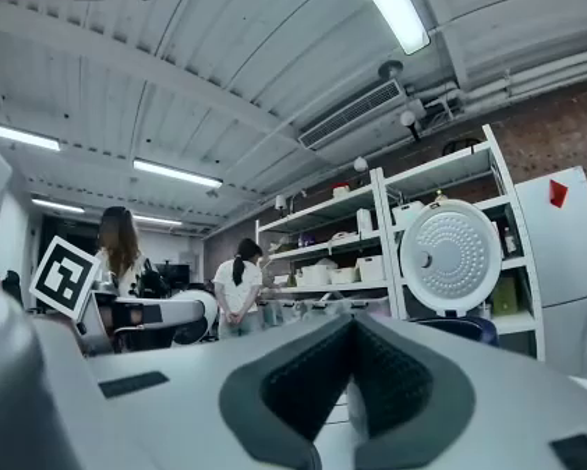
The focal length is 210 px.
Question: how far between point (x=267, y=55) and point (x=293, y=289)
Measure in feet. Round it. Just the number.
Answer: 7

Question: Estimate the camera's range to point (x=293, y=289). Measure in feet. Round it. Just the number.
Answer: 8

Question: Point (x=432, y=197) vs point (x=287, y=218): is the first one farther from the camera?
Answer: nope

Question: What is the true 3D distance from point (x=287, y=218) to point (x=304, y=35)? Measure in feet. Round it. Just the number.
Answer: 6

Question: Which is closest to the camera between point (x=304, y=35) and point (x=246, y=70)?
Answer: point (x=304, y=35)

